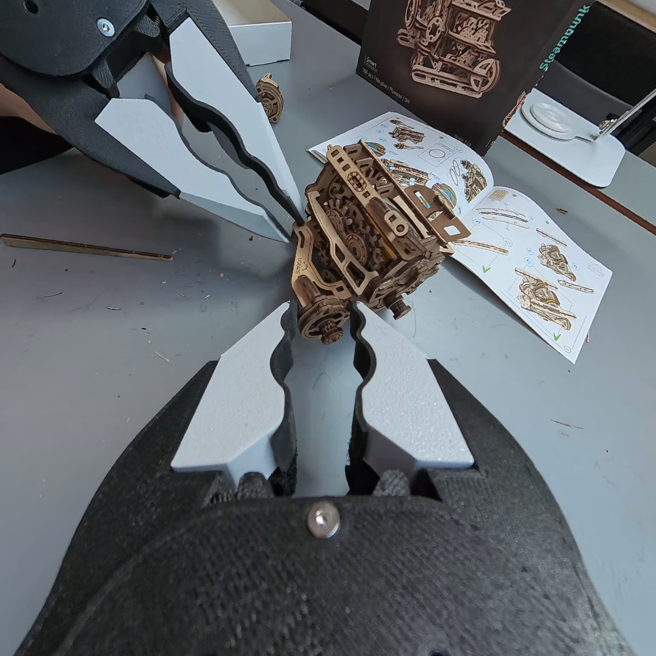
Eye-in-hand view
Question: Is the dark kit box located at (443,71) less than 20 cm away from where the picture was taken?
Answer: No

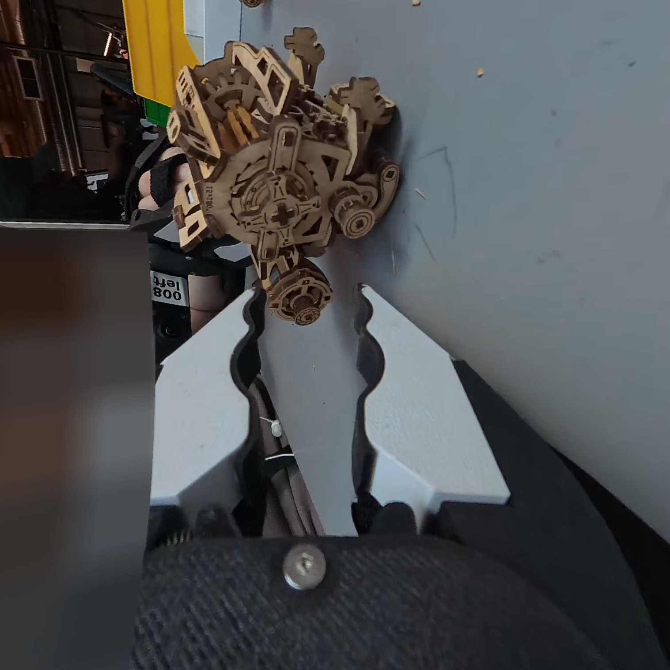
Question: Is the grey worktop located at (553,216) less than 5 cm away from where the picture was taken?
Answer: No

